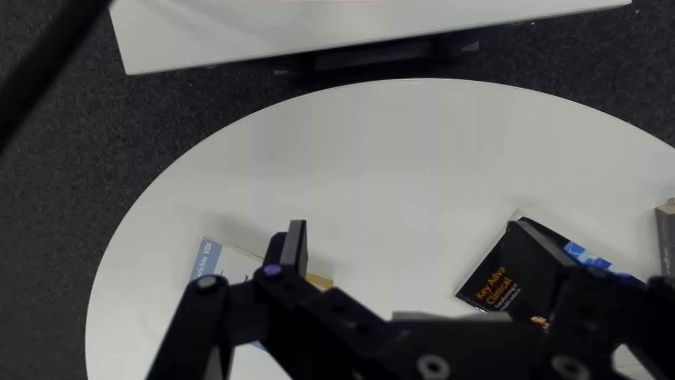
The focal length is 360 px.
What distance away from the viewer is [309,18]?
461mm

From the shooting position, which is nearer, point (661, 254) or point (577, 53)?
point (661, 254)

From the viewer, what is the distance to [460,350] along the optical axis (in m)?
0.08

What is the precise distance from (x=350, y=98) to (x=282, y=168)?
0.452 ft

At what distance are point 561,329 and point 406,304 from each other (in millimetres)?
489

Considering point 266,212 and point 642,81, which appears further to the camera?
point 642,81

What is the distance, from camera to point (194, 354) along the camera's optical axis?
0.260 ft

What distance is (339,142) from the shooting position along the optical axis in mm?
497

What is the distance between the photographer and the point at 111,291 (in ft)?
2.06

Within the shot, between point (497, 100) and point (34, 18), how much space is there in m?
1.75

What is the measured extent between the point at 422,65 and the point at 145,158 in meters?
1.09

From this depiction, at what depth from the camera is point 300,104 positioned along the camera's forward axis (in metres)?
0.49

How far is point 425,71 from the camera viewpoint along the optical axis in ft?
3.84

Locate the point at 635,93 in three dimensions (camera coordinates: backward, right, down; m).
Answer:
(-1.092, 0.916, -0.290)

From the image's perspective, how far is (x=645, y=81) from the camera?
1080 millimetres

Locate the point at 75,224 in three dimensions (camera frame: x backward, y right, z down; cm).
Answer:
(-155.3, -110.3, 15.1)

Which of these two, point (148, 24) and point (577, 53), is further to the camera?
point (577, 53)

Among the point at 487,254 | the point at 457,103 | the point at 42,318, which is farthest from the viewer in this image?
the point at 42,318

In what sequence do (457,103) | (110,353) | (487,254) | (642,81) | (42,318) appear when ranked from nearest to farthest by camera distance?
(457,103), (487,254), (110,353), (642,81), (42,318)

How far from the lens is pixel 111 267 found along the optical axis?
2.014 feet

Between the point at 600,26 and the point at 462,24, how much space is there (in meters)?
0.94

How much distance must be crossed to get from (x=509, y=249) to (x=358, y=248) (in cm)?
38.6

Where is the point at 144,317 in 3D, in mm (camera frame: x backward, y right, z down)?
(-634, -330, 226)
